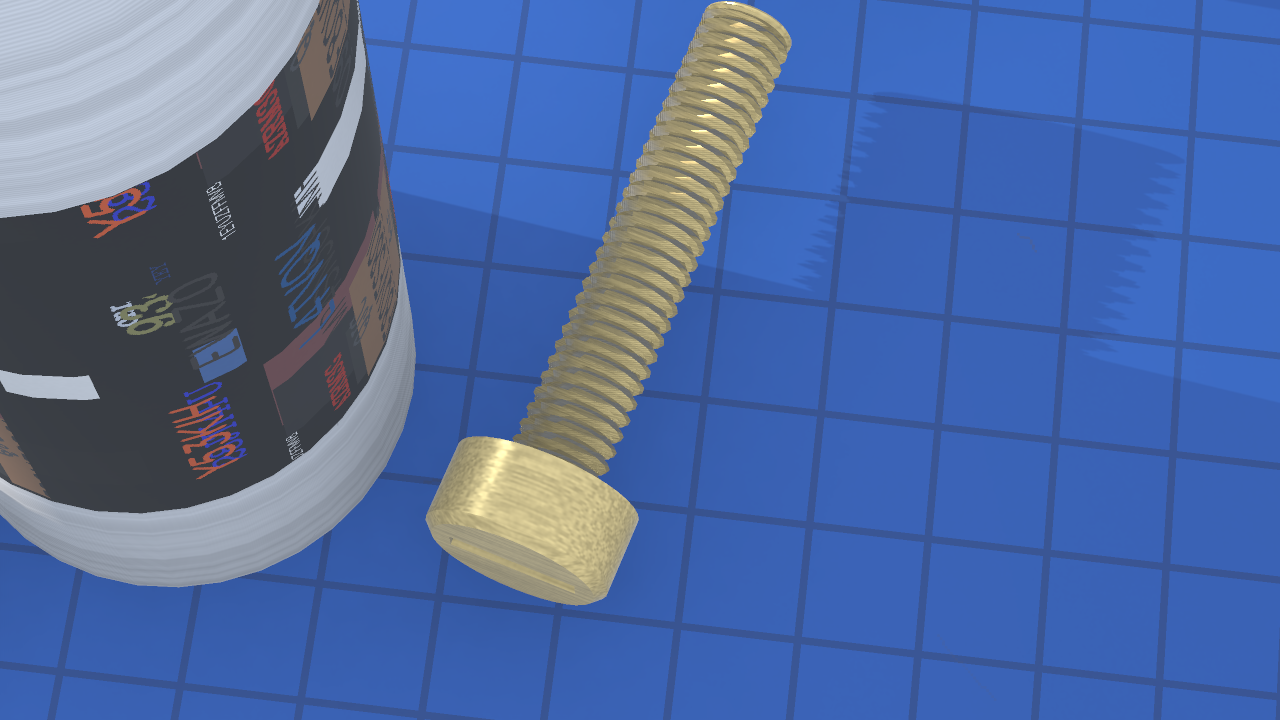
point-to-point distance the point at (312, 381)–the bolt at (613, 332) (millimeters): 63
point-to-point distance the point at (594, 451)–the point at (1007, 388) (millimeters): 72
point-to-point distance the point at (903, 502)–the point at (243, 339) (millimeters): 133
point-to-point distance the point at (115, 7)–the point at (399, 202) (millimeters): 198
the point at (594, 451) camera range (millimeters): 454
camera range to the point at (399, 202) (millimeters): 489
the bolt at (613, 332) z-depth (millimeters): 458
